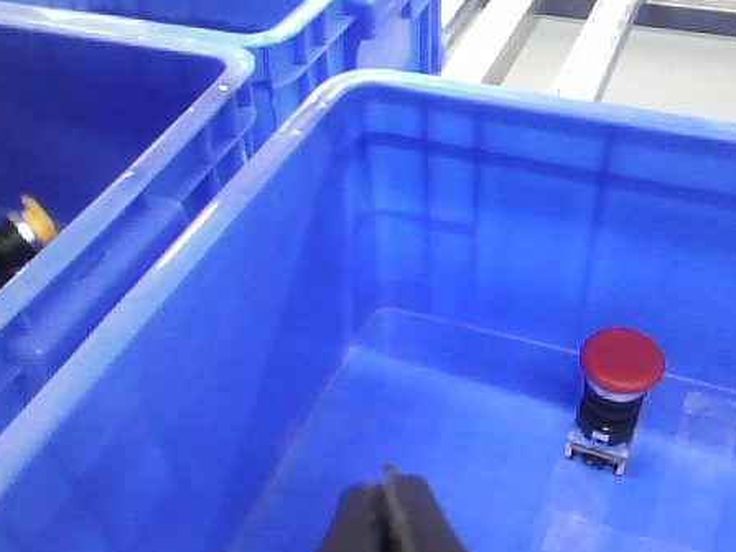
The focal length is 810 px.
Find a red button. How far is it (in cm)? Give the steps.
Pixel: (623, 360)
Edge pixels: (582, 360), (664, 360)
Span in the image = 664 - 582 = 82 px
Physical span ≈ 3.7 cm
Depth = focal length × physical span / span in the image = 810 × 3.7 / 82 = 36.5 cm
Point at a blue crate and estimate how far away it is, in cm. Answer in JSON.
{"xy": [387, 294], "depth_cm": 51.3}
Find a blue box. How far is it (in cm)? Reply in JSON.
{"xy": [318, 10], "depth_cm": 48.7}
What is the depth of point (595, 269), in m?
0.437
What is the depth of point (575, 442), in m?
0.426
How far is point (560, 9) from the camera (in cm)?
96.8
